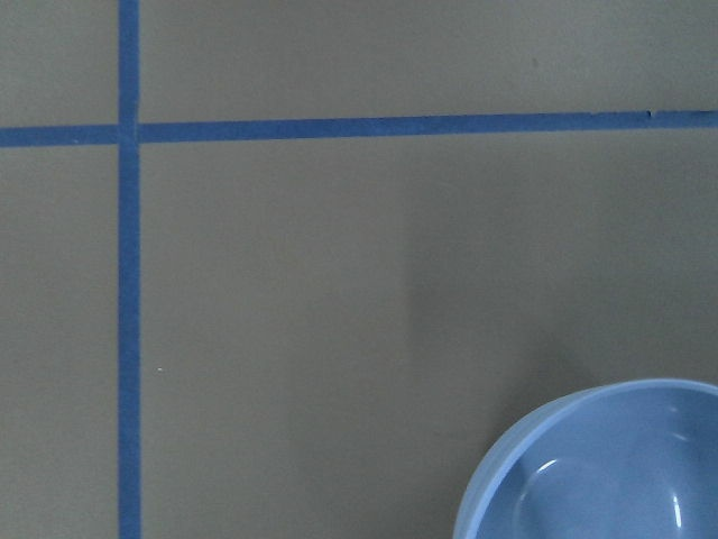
camera to the point at column 152, row 404 distance pls
Reply in plain English.

The camera is 0.242 metres from the point at column 152, row 404.

So how far away from us is the point at column 74, row 143 in this picture? Reply in plain English.

I'd estimate 0.249 metres.

I need the actual distance from the point at column 358, row 255 to the point at column 152, row 404, not the on-screen one. Reply in plain English.

My estimate is 0.119 metres.

From the camera, how far is the point at column 358, row 255? Reply in plain English.

The camera is 0.255 metres from the point at column 358, row 255.

